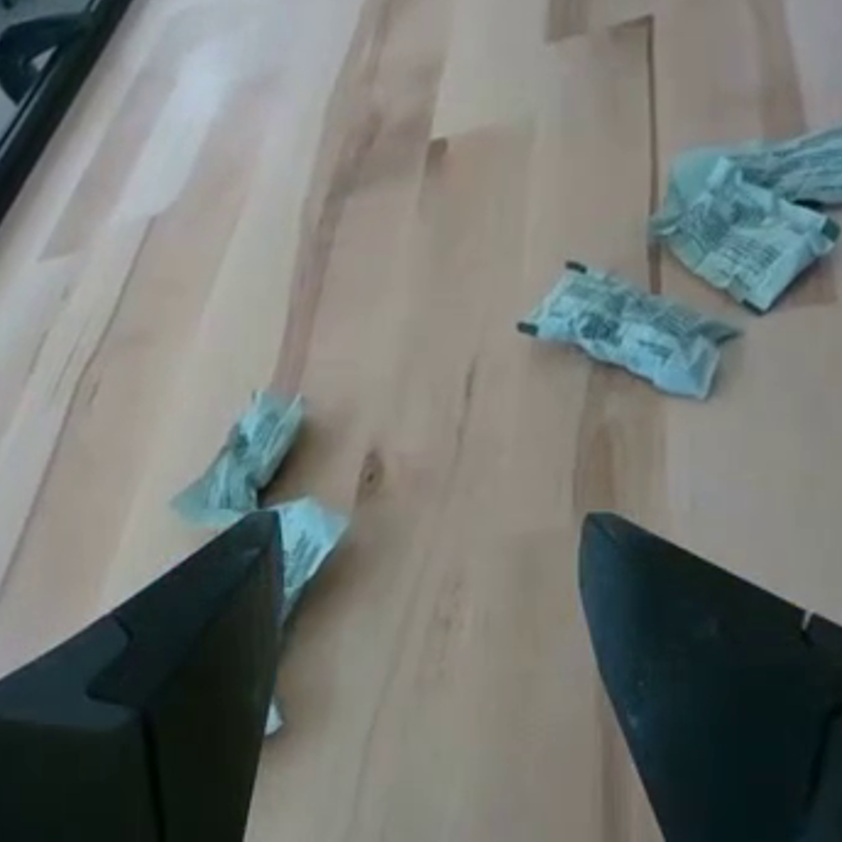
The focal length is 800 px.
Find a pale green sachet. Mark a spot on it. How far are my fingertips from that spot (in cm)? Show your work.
Where the fingertips would meet: at (435, 547), depth ≈ 11.0 cm
Pale green sachet: at (635, 329), depth ≈ 21.6 cm
Forward = object depth - fingertip depth = 21.6 - 11.0 = 10.6 cm
Right of the fingertips ≈ 6.4 cm
Down from the fingertips ≈ -4.1 cm
Straight-line distance = sqrt(forward^2 + right^2 + down^2) = sqrt(10.6^2 + 6.4^2 + (-4.1)^2) = 13.0 cm
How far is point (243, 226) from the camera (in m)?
0.344
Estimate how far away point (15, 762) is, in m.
0.040
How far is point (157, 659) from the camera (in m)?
0.066
